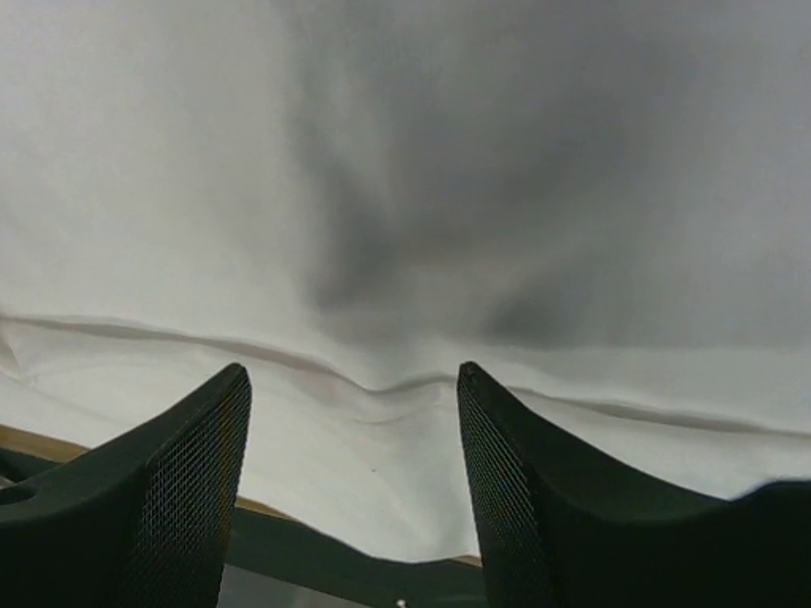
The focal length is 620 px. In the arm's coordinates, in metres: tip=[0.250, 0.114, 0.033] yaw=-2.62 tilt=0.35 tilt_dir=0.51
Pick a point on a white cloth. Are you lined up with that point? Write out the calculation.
White cloth: at (350, 154)
Spot straight below the gripper: (377, 313)
Gap right in the image ≈ -0.005 m
Gap up in the image ≈ 0.050 m
Image right, in the arm's axes = (cos(yaw), sin(yaw)) = (cos(-2.62), sin(-2.62)) = (-0.867, -0.498)
Image up, in the arm's axes = (-sin(yaw), cos(yaw)) = (0.498, -0.867)
Move = gap right · image right + gap up · image up = -0.005 · (-0.867, -0.498) + 0.050 · (0.498, -0.867) = (0.029, -0.041) m
Target = tip + move = (0.250, 0.114) + (0.029, -0.041) = (0.279, 0.073) m
Distance to move = √(0.029² + (-0.041)²) = 0.050 m
Lined up (within 0.02 m)? 0.050 ≥ 0.02, so no
